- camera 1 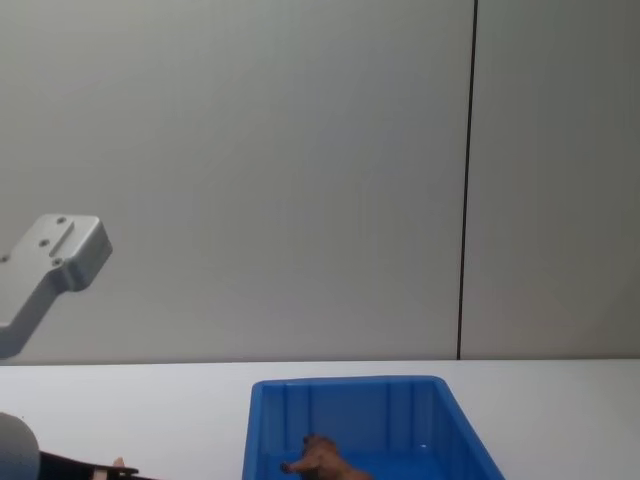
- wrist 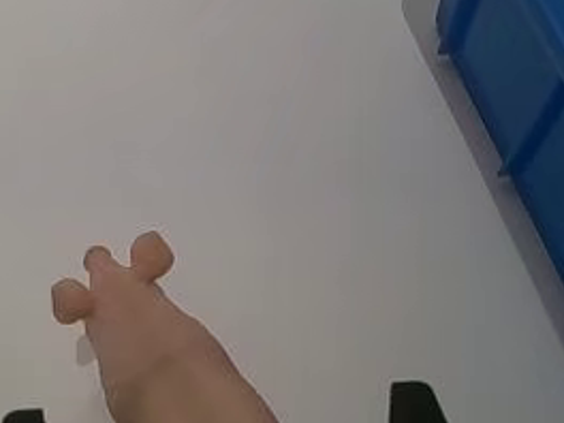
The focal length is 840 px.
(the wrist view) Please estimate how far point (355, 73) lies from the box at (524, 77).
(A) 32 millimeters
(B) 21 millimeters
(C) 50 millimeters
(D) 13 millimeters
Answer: C
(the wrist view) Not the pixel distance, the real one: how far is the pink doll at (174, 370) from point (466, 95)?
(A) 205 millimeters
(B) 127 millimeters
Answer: B
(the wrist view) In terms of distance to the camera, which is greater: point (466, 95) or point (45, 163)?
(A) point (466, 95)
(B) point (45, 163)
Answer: A
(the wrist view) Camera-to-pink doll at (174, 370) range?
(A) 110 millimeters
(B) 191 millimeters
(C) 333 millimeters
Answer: B
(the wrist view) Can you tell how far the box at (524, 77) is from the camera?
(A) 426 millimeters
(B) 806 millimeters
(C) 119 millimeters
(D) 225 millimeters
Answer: D
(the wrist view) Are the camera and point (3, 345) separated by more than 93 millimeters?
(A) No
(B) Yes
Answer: B
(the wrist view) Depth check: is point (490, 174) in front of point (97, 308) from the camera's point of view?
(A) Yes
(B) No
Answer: B
